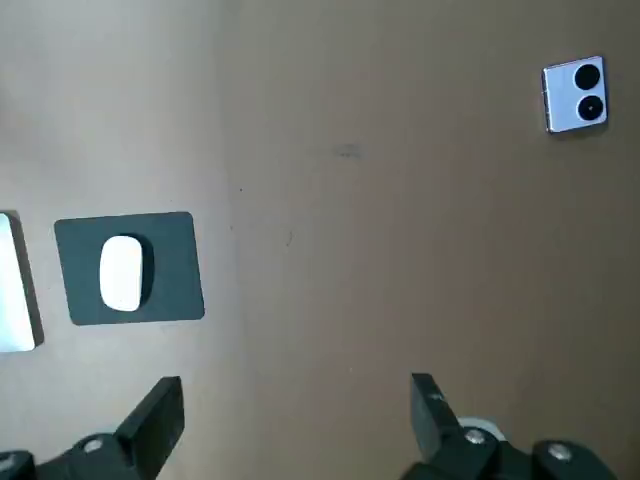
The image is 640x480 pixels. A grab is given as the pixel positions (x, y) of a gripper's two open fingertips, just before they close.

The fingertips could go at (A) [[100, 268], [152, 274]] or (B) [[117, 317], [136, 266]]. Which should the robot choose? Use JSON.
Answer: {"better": "A", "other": "finger_hits_object"}

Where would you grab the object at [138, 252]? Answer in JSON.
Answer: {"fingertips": [[99, 264], [153, 269]]}

